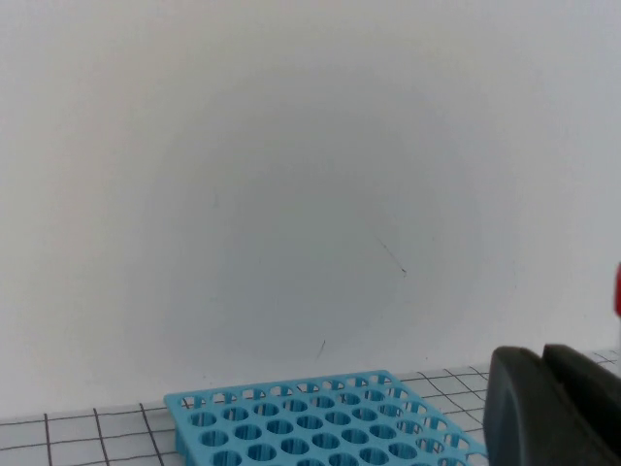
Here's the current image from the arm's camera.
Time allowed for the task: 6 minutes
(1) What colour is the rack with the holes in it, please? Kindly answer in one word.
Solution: Blue
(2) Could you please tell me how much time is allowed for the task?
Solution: The time allowed for the task is 6 minutes.
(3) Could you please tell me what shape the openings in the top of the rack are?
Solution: Round holes
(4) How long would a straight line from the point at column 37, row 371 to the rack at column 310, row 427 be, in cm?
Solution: 28.7 centimeters.
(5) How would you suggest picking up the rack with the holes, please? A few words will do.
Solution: Grip it by its outer edges
